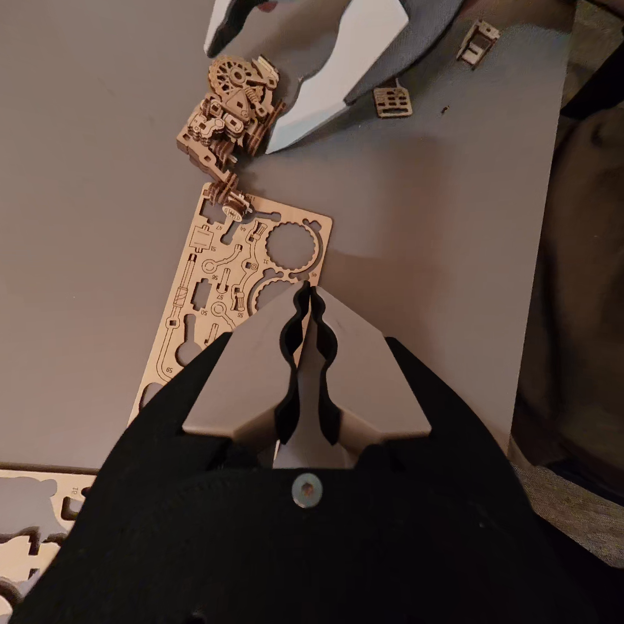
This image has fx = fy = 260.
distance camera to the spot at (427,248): 19.7cm.
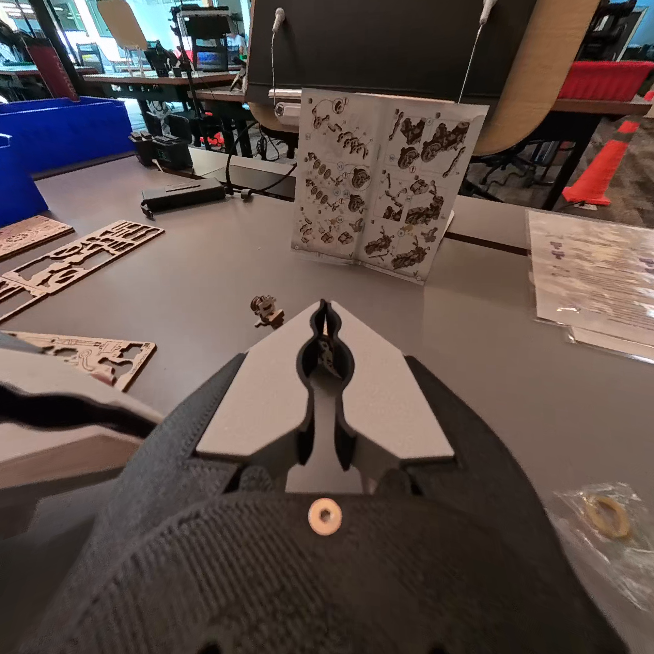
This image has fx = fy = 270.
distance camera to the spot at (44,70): 73.4cm.
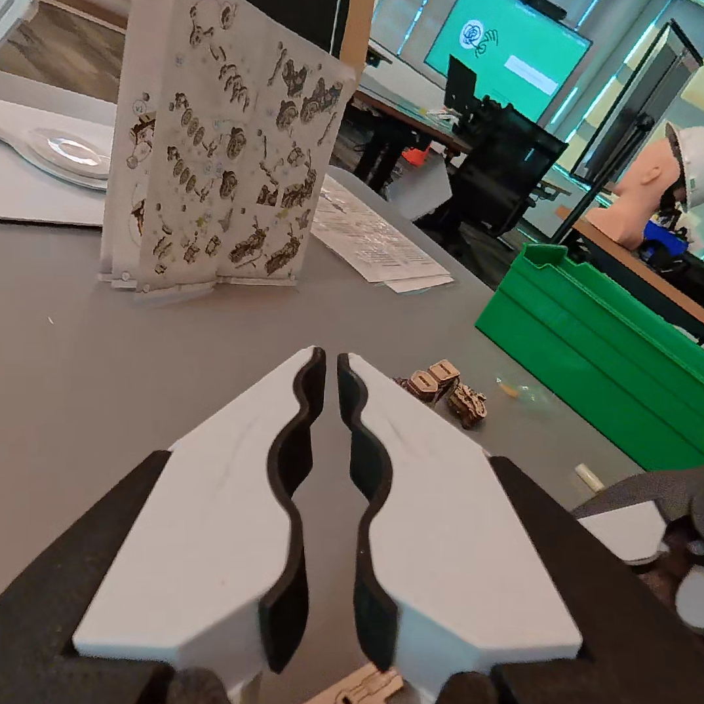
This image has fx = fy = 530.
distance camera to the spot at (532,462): 42.3cm.
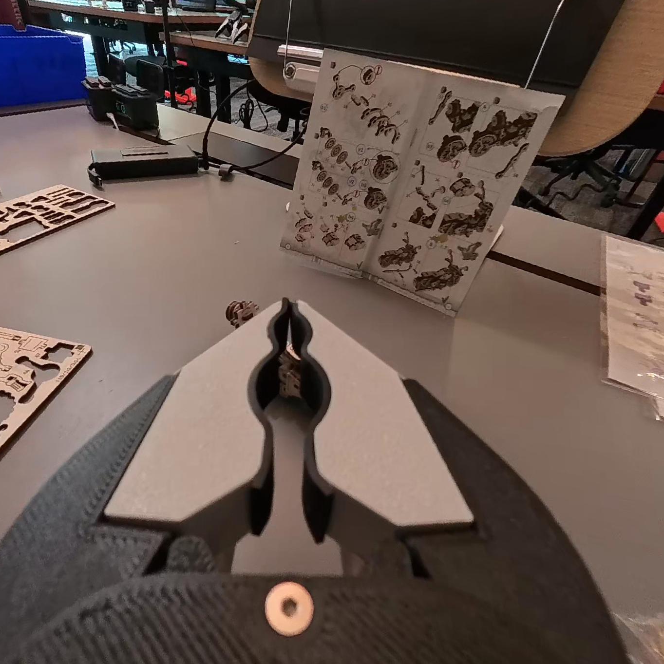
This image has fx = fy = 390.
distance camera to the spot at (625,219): 263.4cm.
